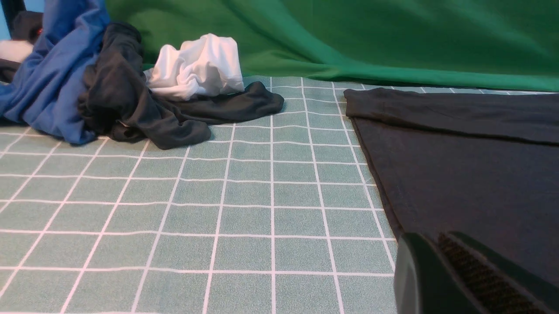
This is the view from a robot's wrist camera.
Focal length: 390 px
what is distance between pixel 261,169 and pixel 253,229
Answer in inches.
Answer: The Euclidean distance from pixel 261,169 to pixel 253,229 measures 3.6 in.
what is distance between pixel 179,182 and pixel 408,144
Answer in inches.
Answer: The Euclidean distance from pixel 179,182 to pixel 408,144 measures 10.6 in.
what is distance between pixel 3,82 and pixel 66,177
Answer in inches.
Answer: The Euclidean distance from pixel 3,82 to pixel 66,177 measures 10.2 in.
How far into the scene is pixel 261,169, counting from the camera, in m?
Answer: Relative to the camera, pixel 261,169 sits at a depth of 0.419 m.
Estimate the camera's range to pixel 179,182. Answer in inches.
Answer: Relative to the camera, pixel 179,182 sits at a depth of 15.4 in.
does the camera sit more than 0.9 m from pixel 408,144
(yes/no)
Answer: no
